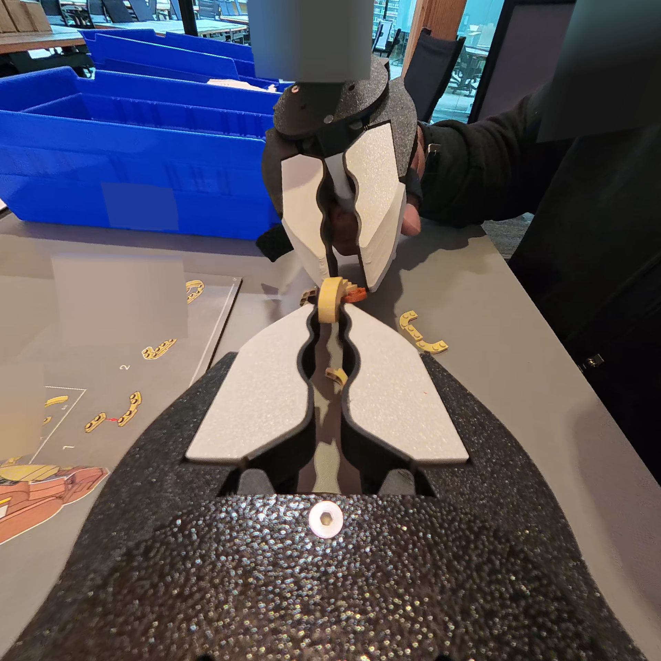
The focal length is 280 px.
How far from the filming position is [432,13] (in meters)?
1.164

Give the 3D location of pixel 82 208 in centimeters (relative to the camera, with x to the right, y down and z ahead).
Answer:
(-25.3, -12.5, 28.3)

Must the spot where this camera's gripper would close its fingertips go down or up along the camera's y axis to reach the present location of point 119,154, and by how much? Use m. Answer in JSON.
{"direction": "up", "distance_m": 0.142}

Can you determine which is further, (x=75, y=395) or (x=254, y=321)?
(x=254, y=321)

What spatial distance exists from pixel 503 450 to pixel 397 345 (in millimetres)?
44

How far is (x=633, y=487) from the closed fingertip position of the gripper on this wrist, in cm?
22.3

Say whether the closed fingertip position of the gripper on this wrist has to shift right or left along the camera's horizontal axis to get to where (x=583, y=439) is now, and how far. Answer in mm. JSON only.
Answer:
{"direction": "right", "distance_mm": 177}

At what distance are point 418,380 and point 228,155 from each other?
0.257 m

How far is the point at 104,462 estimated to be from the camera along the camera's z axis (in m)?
0.151

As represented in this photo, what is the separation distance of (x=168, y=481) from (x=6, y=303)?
28.4 centimetres

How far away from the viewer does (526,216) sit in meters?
2.018

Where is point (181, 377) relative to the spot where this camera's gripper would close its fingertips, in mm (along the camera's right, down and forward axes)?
(-102, 43, 48)

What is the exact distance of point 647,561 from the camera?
14.9 centimetres

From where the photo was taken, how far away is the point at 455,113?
3680mm

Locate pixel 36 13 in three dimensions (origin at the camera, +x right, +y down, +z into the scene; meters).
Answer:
(-1.875, -2.022, 1.768)

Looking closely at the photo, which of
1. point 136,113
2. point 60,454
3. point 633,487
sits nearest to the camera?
point 60,454

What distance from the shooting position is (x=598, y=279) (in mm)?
230

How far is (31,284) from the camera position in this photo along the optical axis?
0.780 feet

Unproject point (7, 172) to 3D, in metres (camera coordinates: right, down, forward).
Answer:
(-0.297, -0.145, 0.255)

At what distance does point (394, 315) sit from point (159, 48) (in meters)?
0.619

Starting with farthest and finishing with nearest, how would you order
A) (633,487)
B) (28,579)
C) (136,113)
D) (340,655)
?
(136,113) → (633,487) → (28,579) → (340,655)

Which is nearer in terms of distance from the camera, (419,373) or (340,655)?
(340,655)

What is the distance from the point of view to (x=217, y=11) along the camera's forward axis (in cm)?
461.9

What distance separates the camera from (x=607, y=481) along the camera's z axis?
176 millimetres

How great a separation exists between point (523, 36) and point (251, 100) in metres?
0.716

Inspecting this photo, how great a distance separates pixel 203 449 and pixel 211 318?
7.24 inches
